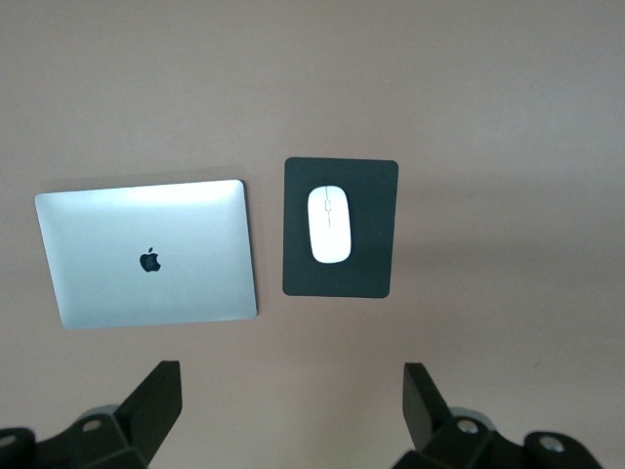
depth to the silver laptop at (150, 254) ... 56.2 centimetres.
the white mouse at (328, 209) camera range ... 53.4 centimetres.
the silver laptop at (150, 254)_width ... 21.0 centimetres.
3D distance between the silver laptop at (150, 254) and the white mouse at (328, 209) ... 27.3 centimetres.
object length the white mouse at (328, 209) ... 11.1 centimetres.
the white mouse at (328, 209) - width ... 5.7 centimetres.
